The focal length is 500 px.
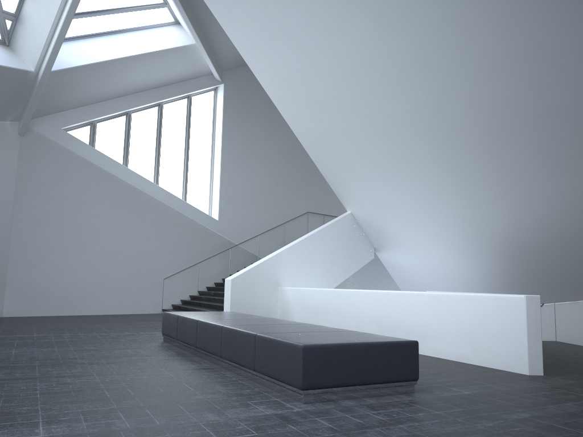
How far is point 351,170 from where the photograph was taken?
14574 millimetres

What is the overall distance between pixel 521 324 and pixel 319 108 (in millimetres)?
7692

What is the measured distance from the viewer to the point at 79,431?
3883 mm

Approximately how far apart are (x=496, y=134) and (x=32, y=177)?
13738 millimetres

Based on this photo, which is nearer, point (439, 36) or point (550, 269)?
point (439, 36)

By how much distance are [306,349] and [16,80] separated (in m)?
12.9

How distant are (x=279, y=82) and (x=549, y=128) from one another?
7452mm

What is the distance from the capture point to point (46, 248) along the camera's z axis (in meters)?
16.0

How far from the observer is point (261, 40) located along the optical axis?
12.3 m

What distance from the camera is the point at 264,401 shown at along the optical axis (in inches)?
197

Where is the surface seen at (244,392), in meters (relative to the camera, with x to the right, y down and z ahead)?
(-0.50, 1.86, 5.38)

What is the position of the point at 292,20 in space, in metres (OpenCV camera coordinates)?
(0.02, -4.18, 10.63)

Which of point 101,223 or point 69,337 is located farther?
point 101,223

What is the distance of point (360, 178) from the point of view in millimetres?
14610

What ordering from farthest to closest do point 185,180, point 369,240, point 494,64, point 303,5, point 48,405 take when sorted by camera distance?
point 185,180, point 369,240, point 303,5, point 494,64, point 48,405

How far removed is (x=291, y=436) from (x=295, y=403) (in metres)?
1.11

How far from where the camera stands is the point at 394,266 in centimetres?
1866

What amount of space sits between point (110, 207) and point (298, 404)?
47.2 feet

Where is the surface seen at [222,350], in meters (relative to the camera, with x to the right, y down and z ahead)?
(-0.94, 1.81, 6.89)

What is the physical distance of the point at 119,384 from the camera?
5.67 meters

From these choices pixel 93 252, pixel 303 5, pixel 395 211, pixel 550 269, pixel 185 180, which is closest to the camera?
pixel 303 5

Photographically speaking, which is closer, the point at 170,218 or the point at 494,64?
the point at 494,64

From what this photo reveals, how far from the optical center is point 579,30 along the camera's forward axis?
6167 mm
